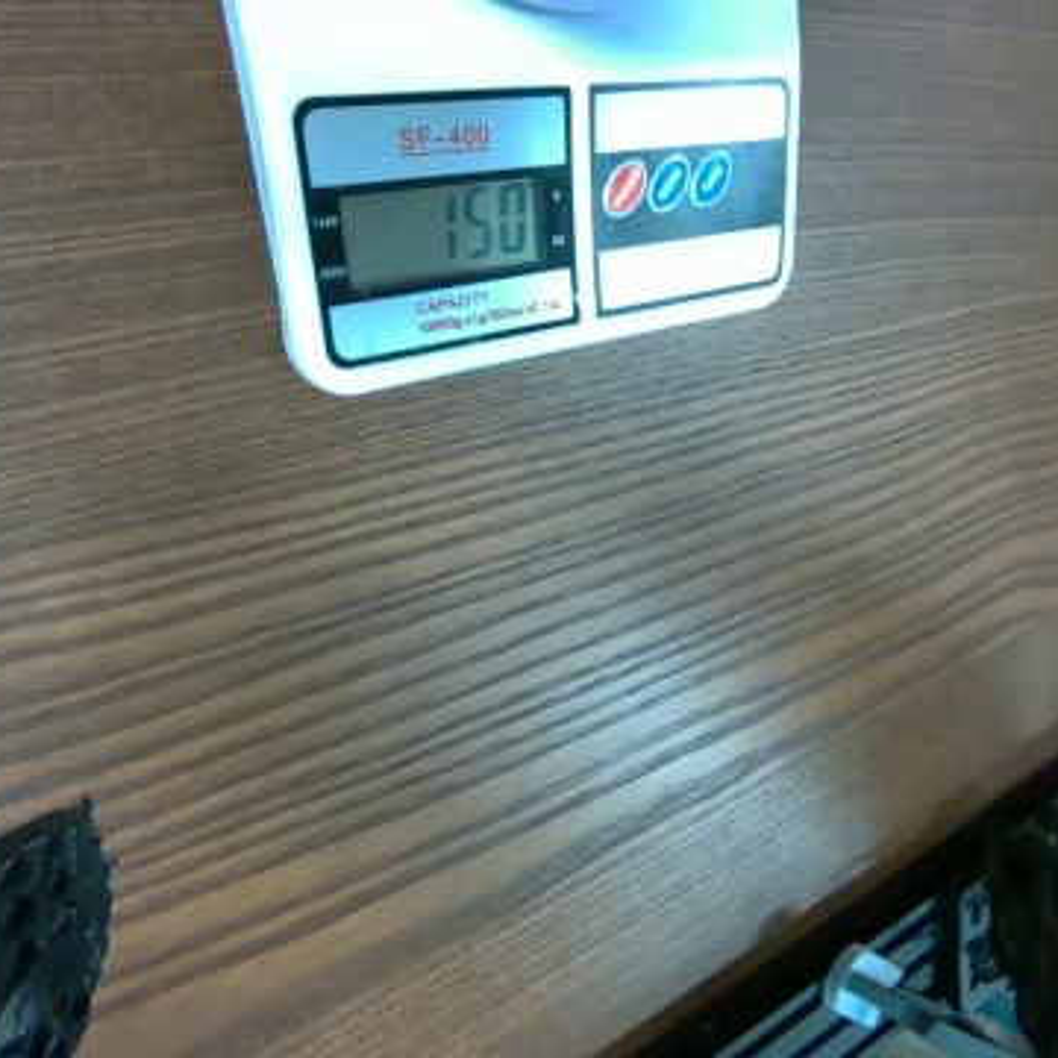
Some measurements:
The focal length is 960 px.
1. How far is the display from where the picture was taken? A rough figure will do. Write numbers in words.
eight inches
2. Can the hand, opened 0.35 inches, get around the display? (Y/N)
N
